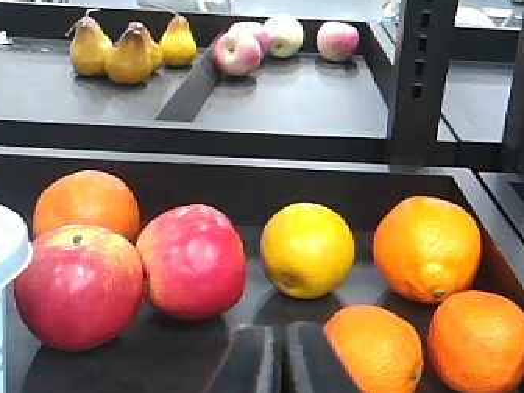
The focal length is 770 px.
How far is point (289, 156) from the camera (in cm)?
89.7
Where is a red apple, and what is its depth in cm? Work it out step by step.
Location: (237, 55)
Opposite edges: (221, 36), (254, 69)
Span in pixels = √((254 - 221)² + (69 - 36)²) = 47 px
Actual span ≈ 7.7 cm
Distance from the camera = focal length × actual span / span in pixels = 770 × 7.7 / 47 = 126.1 cm
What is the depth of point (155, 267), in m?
0.589
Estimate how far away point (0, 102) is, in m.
1.108
